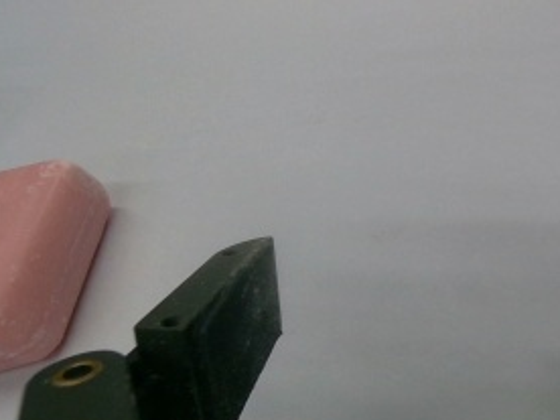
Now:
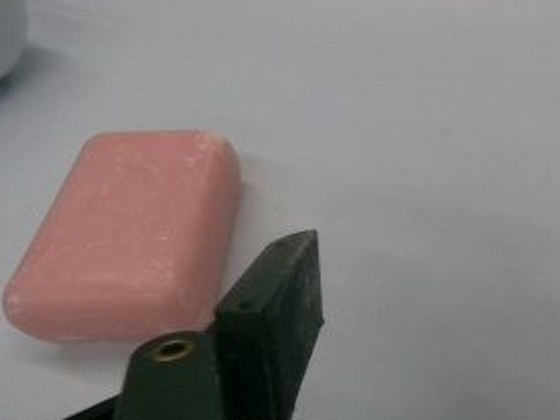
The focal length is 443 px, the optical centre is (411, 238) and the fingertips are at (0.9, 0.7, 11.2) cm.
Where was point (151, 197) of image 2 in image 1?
out of view
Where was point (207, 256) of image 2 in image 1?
[49, 276]
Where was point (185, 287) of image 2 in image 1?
[5, 305]
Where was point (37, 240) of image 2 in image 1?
out of view
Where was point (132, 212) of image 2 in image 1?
out of view
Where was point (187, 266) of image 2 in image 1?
[9, 286]
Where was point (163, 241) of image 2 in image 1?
out of view
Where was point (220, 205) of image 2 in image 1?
[68, 227]
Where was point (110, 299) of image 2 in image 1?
out of view
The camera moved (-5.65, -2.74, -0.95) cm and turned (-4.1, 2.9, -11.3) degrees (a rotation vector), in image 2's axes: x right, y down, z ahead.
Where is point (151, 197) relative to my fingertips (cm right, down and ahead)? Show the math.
Same point in image 1: out of view, so can't triangulate
Estimated depth ≈ 14.3 cm
Right of the camera = (x - centre x) × depth / focal length = (151 - 411) × 14.3 / 443 = -8.4 cm
Down from the camera = (y - centre y) × depth / focal length = (197 - 238) × 14.3 / 443 = -1.3 cm
From the fingertips = (right, down, depth) - fingertips = (-8.4, -1.3, 14.3) - (0.9, 0.7, 11.2) = (-9.3, -2.0, 3.1) cm
Between the fingers? no
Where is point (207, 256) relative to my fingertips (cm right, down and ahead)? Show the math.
Same point in image 1: (49, 276)
Lens distortion: small
Corrected for the turn = (49, 276) rotated by (4.1, -2.9, 11.3) degrees = (12, 168)
Disparity in x = 12 - 207 = -195 px
Pixels from centre = 12 - 411 = -399 px
Depth = (focal length × move right - pixels from centre × move ahead) / disparity = (443 × (-5.65) - (-399) × (-0.95)) / (-195) = (-2502.95 - 379.05) / (-195) = -2882 / (-195) = 14.8 cm
Right of the camera = (x - centre x) × depth / focal length = (207 - 411) × 14.8 / 443 = -6.8 cm
Down from the camera = (y - centre y) × depth / focal length = (256 - 238) × 14.8 / 443 = 0.6 cm
From the fingertips = (right, down, depth) - fingertips = (-6.8, 0.6, 14.8) - (0.9, 0.7, 11.2) = (-7.7, -0.1, 3.6) cm
Between the fingers? no
